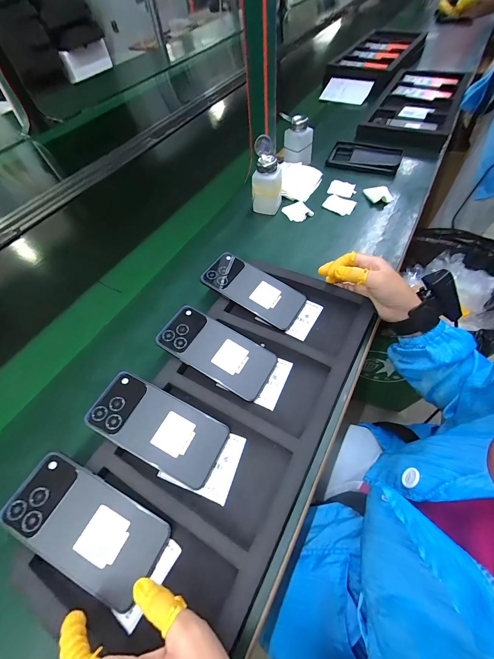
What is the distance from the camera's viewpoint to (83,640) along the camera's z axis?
0.210 metres

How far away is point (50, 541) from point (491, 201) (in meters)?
1.120

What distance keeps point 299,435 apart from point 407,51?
49.16 inches

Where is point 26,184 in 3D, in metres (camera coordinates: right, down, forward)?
(-1.519, -0.996, 1.890)

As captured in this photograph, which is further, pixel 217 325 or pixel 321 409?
pixel 217 325

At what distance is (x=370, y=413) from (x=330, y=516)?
0.713m

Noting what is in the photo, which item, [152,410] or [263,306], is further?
[263,306]

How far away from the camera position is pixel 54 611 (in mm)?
249

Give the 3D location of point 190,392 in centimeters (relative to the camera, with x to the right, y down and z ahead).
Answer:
(-7.3, 8.2, 35.5)

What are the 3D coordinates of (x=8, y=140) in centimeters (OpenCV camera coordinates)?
(-139.0, -110.1, 160.1)

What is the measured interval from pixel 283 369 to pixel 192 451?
0.512ft

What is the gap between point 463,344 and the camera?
35.3 centimetres

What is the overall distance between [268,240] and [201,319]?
256 mm

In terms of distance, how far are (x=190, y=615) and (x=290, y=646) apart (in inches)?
9.37

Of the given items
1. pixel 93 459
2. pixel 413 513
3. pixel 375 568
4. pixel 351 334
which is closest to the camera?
pixel 413 513

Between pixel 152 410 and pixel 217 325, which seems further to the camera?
pixel 217 325

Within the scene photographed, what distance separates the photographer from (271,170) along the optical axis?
20.92 inches

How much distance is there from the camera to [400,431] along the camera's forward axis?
1.613ft

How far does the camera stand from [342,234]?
0.543m

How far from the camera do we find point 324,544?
38.6 centimetres

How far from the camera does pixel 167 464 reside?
31.1 cm

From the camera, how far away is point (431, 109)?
2.385 feet

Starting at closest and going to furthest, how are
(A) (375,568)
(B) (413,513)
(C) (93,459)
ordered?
(B) (413,513) < (A) (375,568) < (C) (93,459)
